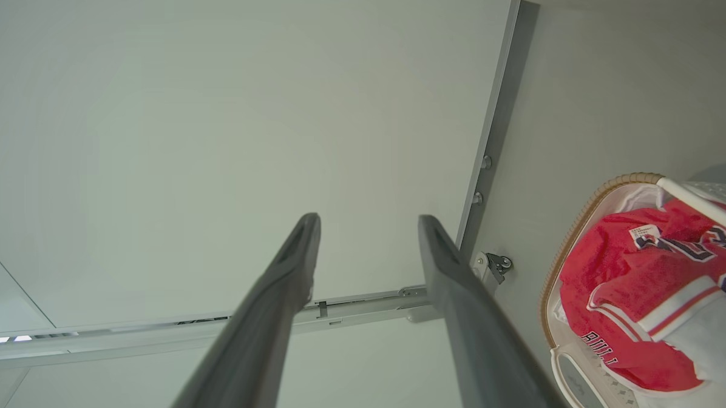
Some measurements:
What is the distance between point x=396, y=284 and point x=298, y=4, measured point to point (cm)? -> 77.0 cm.
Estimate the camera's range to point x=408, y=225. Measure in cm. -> 81.4 cm.
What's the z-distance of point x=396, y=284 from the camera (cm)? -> 93.4 cm.
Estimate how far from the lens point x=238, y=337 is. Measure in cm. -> 6.7 cm.
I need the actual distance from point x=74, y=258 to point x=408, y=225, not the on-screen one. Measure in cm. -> 83.2 cm.
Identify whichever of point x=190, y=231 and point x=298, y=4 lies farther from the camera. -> Point x=190, y=231.
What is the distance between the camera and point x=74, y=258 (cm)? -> 67.9 cm.
